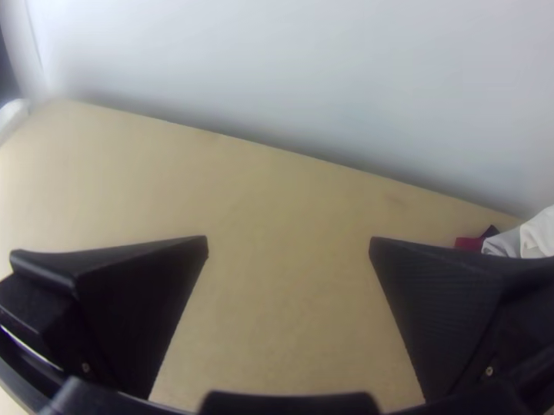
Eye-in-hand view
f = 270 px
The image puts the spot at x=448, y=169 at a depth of 44.7 cm.
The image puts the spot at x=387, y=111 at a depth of 40.5 cm.
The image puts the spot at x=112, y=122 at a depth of 43.1 cm.
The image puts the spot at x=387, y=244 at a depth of 9.4 cm.
